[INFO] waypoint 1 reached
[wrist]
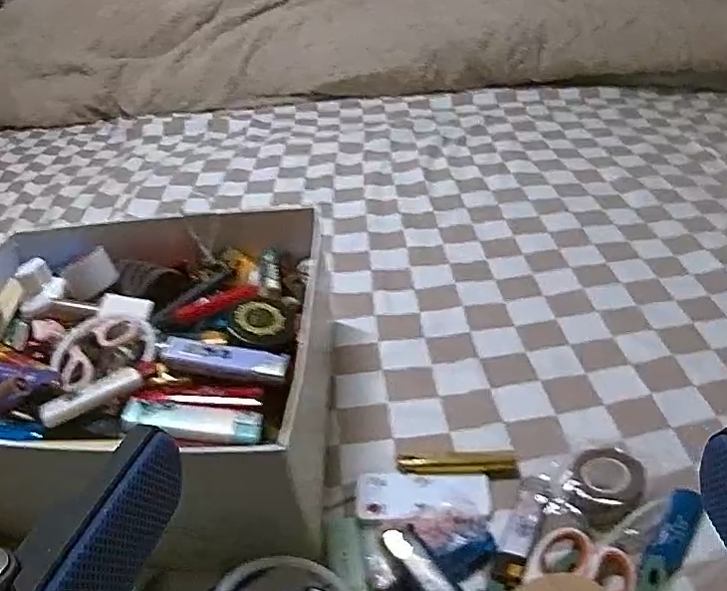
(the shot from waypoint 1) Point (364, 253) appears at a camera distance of 64.8 cm.
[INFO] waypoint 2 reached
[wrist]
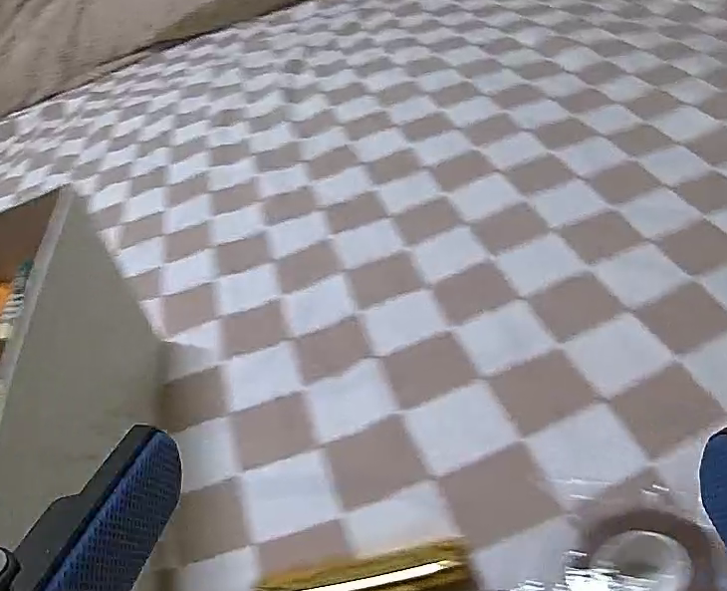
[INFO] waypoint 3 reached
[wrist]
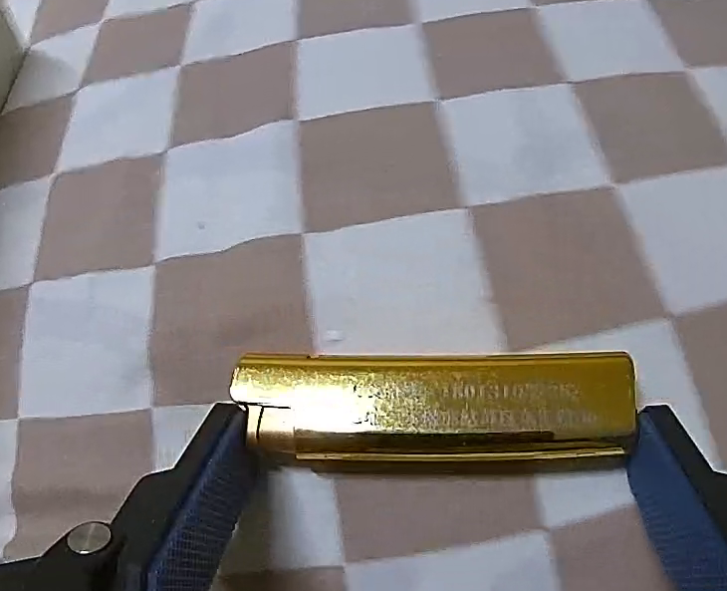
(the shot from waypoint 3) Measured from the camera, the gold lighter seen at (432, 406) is 11.9 cm away.
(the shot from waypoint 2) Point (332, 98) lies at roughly 54.9 cm from the camera.
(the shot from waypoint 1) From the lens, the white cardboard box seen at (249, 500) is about 30.6 cm away.
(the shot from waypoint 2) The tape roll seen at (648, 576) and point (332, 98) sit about 48.6 cm from each other.
